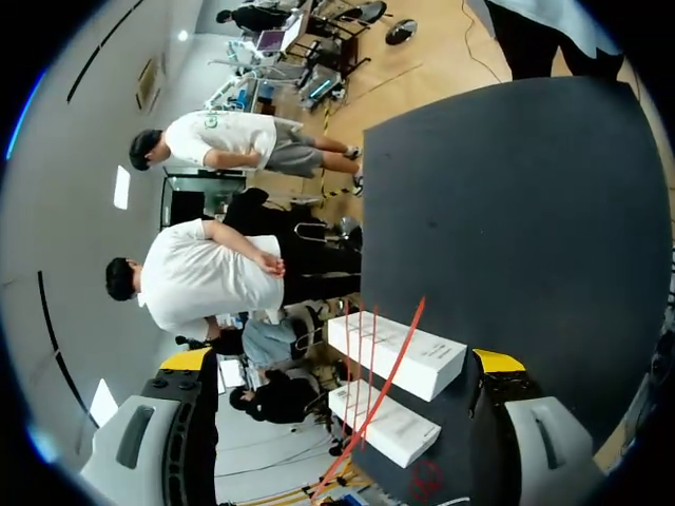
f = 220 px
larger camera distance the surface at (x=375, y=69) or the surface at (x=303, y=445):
The surface at (x=303, y=445).
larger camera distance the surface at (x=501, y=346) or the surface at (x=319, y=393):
The surface at (x=319, y=393).
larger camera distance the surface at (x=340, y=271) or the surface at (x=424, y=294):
The surface at (x=340, y=271).
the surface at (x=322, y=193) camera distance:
7 feet.
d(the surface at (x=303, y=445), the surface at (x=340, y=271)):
8 feet.
